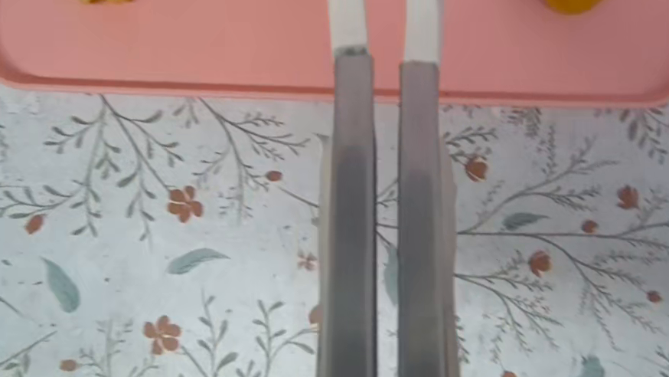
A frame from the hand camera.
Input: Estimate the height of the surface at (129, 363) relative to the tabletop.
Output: It's 0 millimetres up.
